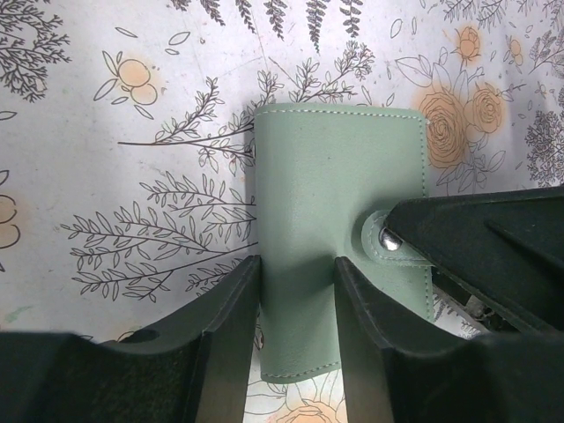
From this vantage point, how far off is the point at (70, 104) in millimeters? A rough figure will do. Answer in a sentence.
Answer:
From the viewpoint of this photo, the point at (70, 104) is 126 millimeters away.
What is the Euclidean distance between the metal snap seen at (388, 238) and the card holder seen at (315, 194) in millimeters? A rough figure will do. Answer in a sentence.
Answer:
Taking depth into account, the metal snap seen at (388, 238) and the card holder seen at (315, 194) are 34 millimeters apart.
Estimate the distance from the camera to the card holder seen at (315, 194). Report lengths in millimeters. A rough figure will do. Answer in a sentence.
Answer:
From where the picture was taken, the card holder seen at (315, 194) is about 144 millimeters away.
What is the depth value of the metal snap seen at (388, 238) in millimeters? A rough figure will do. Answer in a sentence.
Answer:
The camera is separated from the metal snap seen at (388, 238) by 147 millimeters.
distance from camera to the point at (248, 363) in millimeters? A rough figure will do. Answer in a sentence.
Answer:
The distance from the camera to the point at (248, 363) is 118 millimeters.
